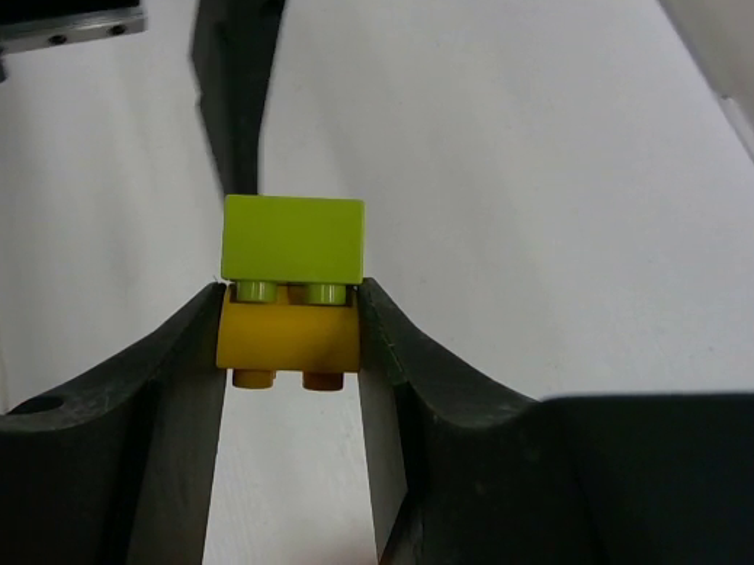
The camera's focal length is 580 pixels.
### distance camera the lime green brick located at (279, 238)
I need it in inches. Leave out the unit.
5.2

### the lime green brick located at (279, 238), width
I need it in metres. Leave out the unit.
0.019

